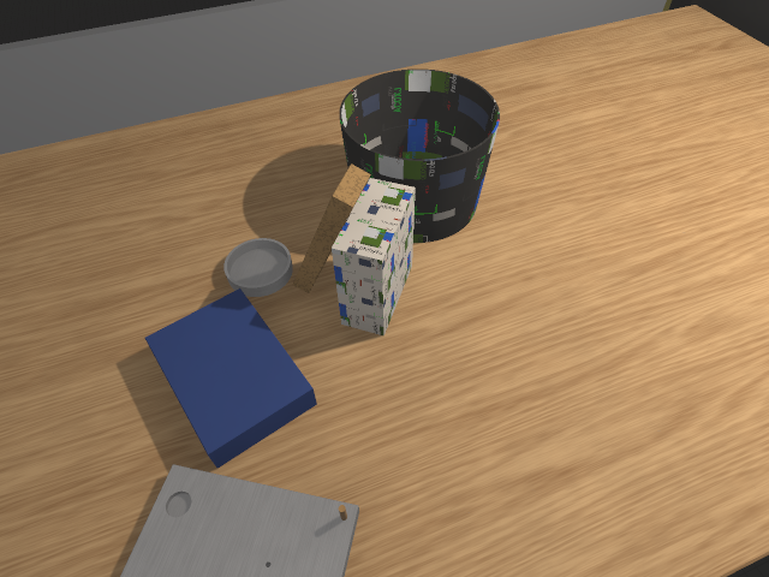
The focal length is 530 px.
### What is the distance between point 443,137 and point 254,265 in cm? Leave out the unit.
30.1

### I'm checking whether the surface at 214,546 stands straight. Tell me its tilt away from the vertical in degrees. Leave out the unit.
90

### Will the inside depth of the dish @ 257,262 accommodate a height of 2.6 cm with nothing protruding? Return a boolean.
False

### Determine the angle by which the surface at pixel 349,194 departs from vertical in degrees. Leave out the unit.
67

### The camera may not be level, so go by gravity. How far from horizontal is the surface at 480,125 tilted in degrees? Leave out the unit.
86

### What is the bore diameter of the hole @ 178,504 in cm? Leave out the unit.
2.1

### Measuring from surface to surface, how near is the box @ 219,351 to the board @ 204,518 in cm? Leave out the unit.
0.9

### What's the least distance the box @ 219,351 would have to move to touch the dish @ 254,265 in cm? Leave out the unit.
1.4

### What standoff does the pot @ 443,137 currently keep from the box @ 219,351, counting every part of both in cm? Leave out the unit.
17.7

